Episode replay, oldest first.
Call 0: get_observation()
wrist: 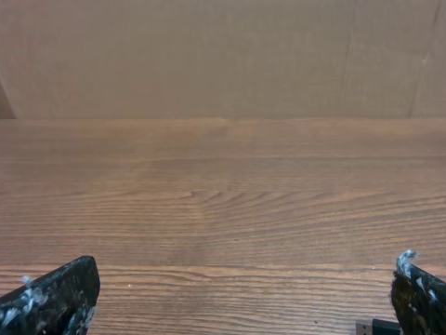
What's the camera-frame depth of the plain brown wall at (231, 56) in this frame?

55.2 cm

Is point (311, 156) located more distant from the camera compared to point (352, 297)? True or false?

True

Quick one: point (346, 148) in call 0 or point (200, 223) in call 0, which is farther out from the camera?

Point (346, 148) in call 0

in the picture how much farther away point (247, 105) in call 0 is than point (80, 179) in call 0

14.9 cm

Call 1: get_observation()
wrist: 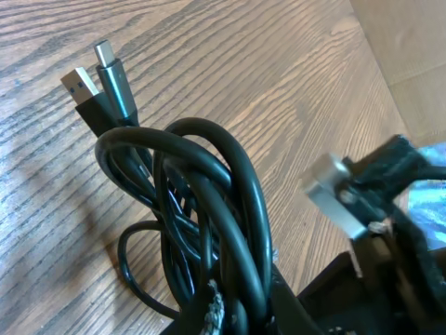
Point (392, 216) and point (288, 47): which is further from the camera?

Point (288, 47)

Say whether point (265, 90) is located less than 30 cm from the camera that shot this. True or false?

False

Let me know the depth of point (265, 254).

8.0 cm

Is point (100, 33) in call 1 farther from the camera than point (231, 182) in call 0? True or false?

False

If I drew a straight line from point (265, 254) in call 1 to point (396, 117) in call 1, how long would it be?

85.3 cm

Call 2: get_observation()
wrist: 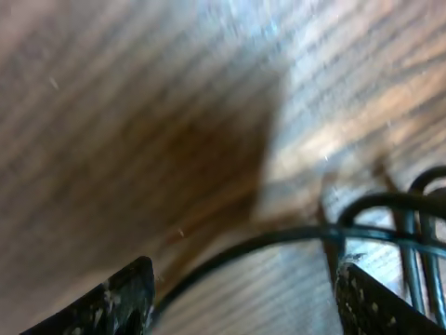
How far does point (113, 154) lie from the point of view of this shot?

9.7 cm

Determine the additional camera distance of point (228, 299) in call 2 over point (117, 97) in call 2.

2.0 cm

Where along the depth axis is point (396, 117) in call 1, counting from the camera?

78.1 cm

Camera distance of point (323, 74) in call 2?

9.2 cm

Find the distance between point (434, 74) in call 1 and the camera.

73.0 cm

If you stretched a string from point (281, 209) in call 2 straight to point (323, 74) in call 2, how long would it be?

4.6 cm

